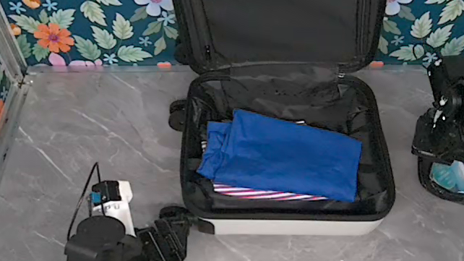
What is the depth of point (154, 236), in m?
0.711
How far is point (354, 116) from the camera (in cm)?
106.4
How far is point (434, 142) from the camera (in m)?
0.887
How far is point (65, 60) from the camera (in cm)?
124.9
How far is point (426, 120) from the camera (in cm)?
92.2
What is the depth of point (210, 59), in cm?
107.0
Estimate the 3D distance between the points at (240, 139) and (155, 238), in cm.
33.9
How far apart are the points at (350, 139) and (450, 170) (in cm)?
20.4
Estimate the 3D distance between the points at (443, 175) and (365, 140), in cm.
16.1
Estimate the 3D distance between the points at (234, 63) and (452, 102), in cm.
47.0
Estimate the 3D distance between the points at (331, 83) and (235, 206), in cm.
31.8
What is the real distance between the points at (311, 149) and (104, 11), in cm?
53.6
